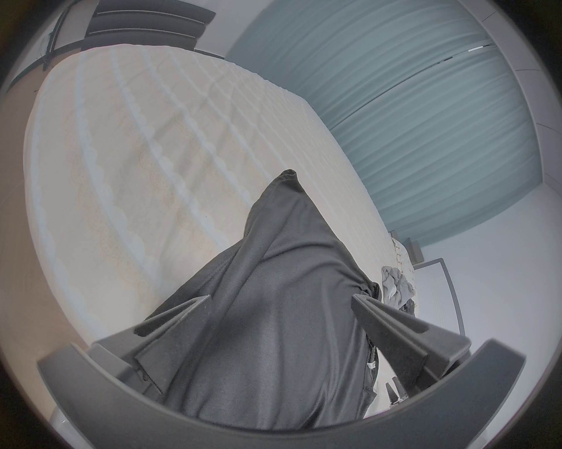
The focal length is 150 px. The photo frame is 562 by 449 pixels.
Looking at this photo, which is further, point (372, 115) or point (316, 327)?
point (372, 115)

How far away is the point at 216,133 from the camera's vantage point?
0.217 m

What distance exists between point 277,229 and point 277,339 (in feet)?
0.488

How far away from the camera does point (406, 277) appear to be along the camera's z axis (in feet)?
2.967

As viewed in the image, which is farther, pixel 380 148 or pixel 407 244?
pixel 407 244

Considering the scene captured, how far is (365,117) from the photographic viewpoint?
108.3 centimetres

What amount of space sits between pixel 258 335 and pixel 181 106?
0.345 metres

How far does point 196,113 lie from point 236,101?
14.9 centimetres

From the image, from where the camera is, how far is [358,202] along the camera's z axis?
2.363 ft

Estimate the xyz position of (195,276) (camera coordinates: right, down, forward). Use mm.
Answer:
(-83, 51, 132)

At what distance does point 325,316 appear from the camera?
0.237 meters

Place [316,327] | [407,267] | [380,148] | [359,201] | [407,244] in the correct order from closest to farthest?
[316,327]
[359,201]
[407,267]
[380,148]
[407,244]

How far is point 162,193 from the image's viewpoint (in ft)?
0.444

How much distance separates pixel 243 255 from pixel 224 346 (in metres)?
0.097

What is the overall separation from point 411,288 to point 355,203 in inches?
19.02

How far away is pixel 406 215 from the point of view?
135.2 centimetres

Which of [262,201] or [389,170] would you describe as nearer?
[262,201]

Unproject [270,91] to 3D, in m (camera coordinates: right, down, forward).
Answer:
(-0.041, -0.553, 0.510)

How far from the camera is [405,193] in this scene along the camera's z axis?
49.17 inches

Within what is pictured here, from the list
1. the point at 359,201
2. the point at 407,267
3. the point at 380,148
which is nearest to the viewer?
the point at 359,201

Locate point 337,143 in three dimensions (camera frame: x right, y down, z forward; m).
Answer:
(0.453, -0.639, 1.076)

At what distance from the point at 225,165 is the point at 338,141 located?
1464 mm

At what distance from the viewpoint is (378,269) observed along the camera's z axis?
56.8 centimetres
